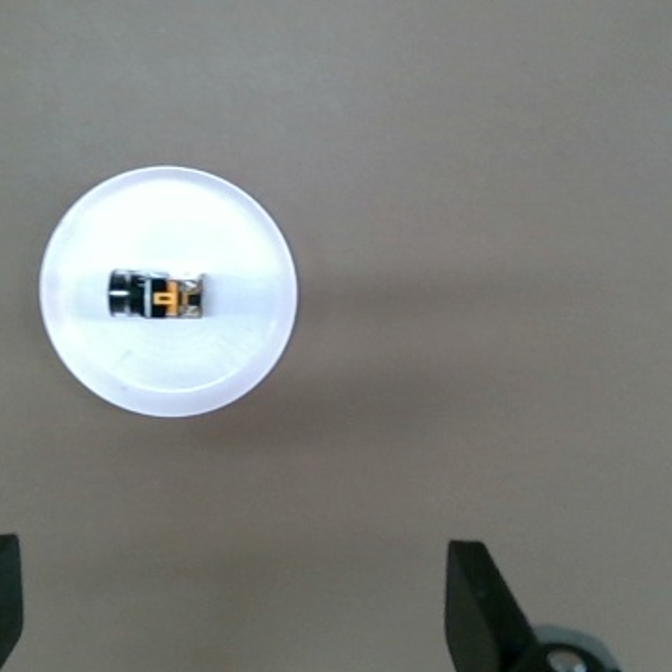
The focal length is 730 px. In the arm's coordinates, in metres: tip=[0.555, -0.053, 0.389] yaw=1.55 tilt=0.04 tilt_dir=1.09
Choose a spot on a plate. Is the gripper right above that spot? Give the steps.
Plate: at (226, 378)
Where the gripper would land: (250, 305)
Offset right in the image ≈ -0.020 m
Offset up in the image ≈ -0.055 m
Image right, in the arm's axes = (cos(yaw), sin(yaw)) = (cos(1.55), sin(1.55)) = (0.021, 1.000)
Image up, in the arm's axes = (-sin(yaw), cos(yaw)) = (-1.000, 0.021)
Move = offset right * image right + offset up * image up = -0.020 * (0.021, 1.000) + (-0.055) * (-1.000, 0.021) = (0.055, -0.021) m
New position = tip + move = (0.555, -0.053) + (0.055, -0.021) = (0.610, -0.074) m
Length of the move = sqrt(0.055^2 + (-0.021)^2) = 0.059 m
Lined up (within 0.02 m)? 0.059 >= 0.02, so no
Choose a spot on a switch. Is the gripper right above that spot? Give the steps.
Switch: at (156, 293)
Where the gripper would land: (250, 305)
Offset right in the image ≈ -0.065 m
Offset up in the image ≈ 0.015 m
Image right, in the arm's axes = (cos(yaw), sin(yaw)) = (cos(1.55), sin(1.55)) = (0.021, 1.000)
Image up, in the arm's axes = (-sin(yaw), cos(yaw)) = (-1.000, 0.021)
Move = offset right * image right + offset up * image up = -0.065 * (0.021, 1.000) + 0.015 * (-1.000, 0.021) = (-0.016, -0.065) m
New position = tip + move = (0.555, -0.053) + (-0.016, -0.065) = (0.539, -0.118) m
Length of the move = sqrt((-0.016)^2 + (-0.065)^2) = 0.067 m
Lined up (within 0.02 m)? 0.067 >= 0.02, so no
